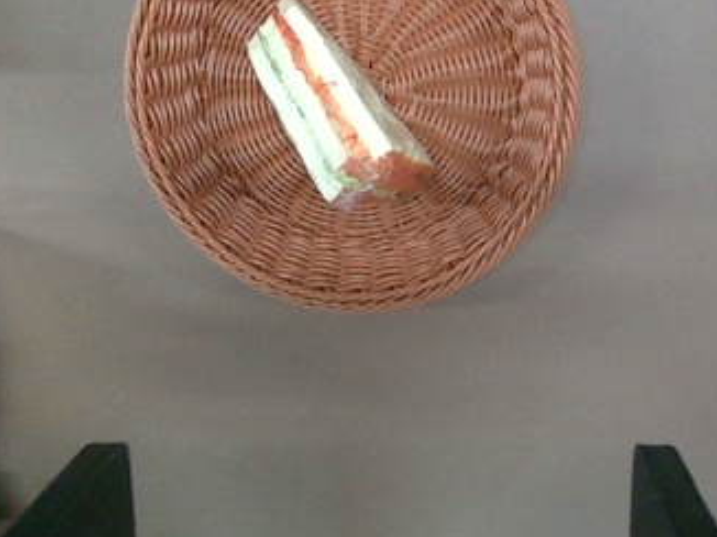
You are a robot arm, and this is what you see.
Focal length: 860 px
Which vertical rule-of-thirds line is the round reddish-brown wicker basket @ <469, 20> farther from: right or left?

left

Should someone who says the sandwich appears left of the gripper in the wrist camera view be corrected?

no

